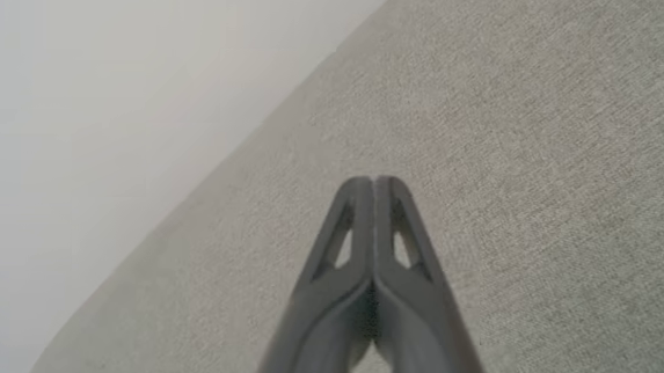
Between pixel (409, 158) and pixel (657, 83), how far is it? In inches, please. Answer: 4.5 in
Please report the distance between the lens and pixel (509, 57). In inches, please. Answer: 9.9 in
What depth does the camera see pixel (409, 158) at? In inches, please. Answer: 10.7 in
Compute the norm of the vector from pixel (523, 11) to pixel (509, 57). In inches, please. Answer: 1.1 in
